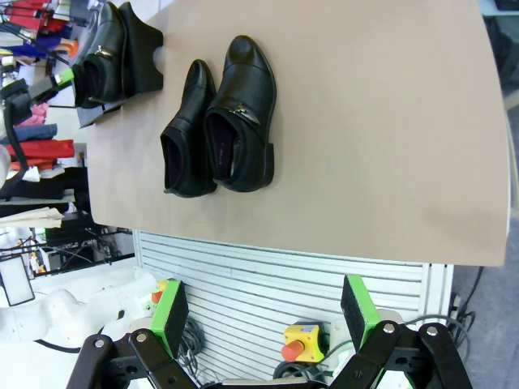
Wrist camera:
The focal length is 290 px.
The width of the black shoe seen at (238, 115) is 10 centimeters.
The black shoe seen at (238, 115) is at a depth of 41 centimeters.
